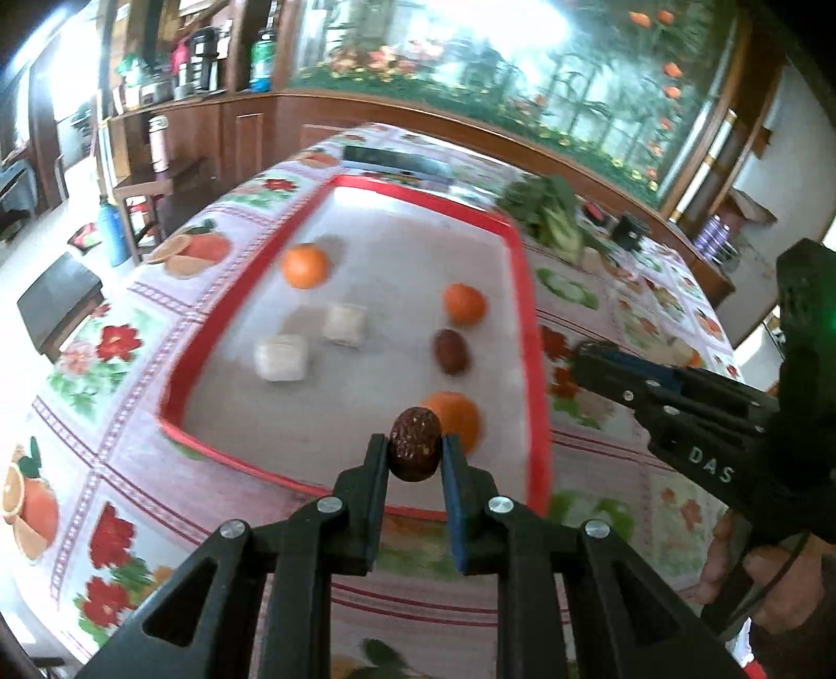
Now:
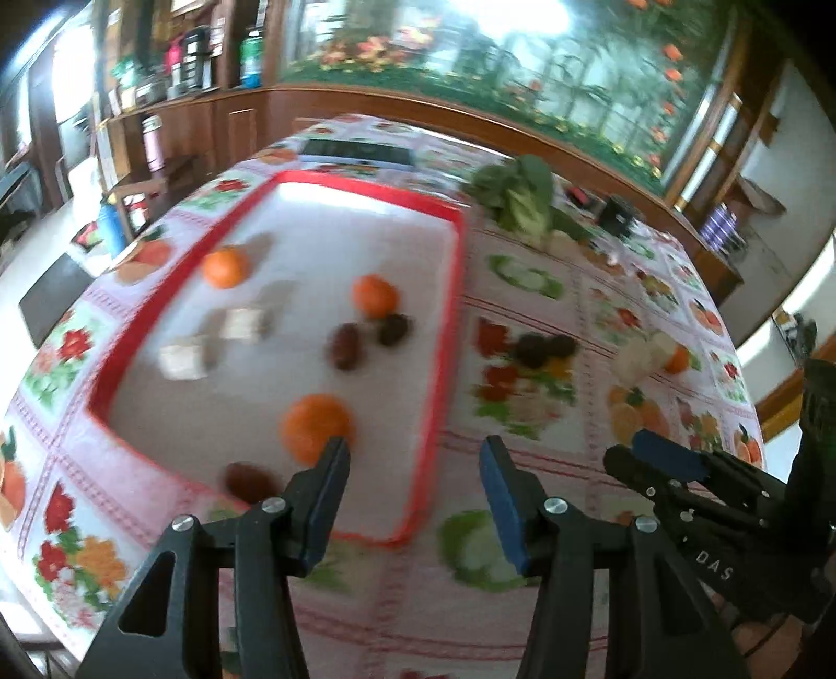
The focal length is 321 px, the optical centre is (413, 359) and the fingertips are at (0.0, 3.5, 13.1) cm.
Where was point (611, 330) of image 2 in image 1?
[637, 337]
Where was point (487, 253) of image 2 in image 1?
[535, 267]
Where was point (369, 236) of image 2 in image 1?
[431, 244]
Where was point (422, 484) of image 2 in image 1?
[544, 468]
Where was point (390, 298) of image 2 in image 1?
[479, 305]
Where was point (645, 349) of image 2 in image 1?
[668, 353]
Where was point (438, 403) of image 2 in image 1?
[538, 400]
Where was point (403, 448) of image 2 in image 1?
[518, 439]
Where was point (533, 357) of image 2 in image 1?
[588, 360]
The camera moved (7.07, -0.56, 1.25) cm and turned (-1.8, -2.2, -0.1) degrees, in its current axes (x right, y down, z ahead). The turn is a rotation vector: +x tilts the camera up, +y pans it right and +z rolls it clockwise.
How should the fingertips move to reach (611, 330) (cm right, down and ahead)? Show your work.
Match in image 1: (637, 337)
Lens distortion: too large to triangulate
Estimated depth ≈ 28.2 cm
Right of the camera ≈ 20.2 cm
Down from the camera ≈ -3.0 cm
Offset = (right, down, depth) - fingertips = (20.2, -3.0, 28.2) - (0.0, 3.5, 13.1) = (20.2, -6.5, 15.1) cm
Between the fingers? no
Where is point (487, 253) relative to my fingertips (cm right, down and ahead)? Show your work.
Match in image 1: (535, 267)
Lens distortion: too large to triangulate
Estimated depth ≈ 30.2 cm
Right of the camera ≈ 7.5 cm
Down from the camera ≈ -10.6 cm
Offset = (right, down, depth) - fingertips = (7.5, -10.6, 30.2) - (0.0, 3.5, 13.1) = (7.5, -14.1, 17.1) cm
Between the fingers? no
